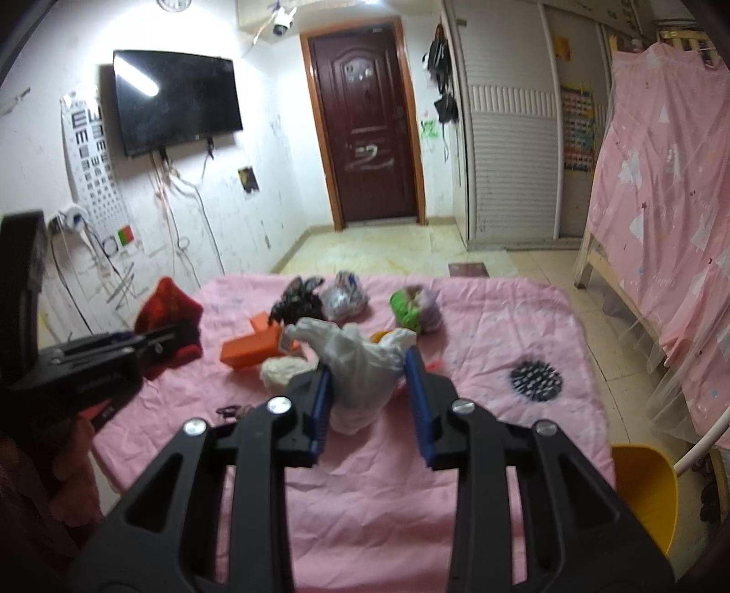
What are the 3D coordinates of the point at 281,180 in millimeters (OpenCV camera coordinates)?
(-766, -935, 2244)

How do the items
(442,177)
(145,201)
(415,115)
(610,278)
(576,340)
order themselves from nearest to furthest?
(576,340)
(145,201)
(610,278)
(415,115)
(442,177)

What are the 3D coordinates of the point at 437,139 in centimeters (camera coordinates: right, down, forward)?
(59.1, -129.3, 215.9)

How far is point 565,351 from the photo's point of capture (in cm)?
22.5

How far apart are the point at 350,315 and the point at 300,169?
254.4 centimetres

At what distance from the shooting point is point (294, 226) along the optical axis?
98.66 inches

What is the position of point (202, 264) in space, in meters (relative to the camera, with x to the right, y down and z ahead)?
(-0.896, -0.124, 1.312)

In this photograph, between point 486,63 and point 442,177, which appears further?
point 442,177

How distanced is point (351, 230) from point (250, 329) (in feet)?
8.14

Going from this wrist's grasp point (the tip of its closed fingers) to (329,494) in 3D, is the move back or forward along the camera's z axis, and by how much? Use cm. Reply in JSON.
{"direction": "forward", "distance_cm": 2.8}

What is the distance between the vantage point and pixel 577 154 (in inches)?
59.41

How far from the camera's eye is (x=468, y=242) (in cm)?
203.4

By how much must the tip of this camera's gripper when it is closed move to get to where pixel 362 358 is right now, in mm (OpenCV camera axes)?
(-4, -7, -14)

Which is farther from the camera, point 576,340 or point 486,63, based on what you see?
point 486,63

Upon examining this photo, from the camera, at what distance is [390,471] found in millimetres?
170

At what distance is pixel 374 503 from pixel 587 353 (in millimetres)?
243

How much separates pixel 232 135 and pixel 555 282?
234.0 cm

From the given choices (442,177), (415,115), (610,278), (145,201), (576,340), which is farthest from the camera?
(442,177)

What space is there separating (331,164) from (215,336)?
2459 millimetres

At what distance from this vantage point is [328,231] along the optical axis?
9.267ft

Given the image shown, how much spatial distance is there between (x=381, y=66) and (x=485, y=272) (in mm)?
2020

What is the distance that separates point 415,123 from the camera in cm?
211.6

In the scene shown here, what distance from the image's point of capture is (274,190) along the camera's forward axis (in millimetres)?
2132

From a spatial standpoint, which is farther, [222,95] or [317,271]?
[317,271]

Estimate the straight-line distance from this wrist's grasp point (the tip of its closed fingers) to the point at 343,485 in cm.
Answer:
11.1

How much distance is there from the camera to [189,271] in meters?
1.21

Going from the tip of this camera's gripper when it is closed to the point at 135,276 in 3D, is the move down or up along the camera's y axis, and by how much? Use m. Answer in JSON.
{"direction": "up", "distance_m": 0.084}
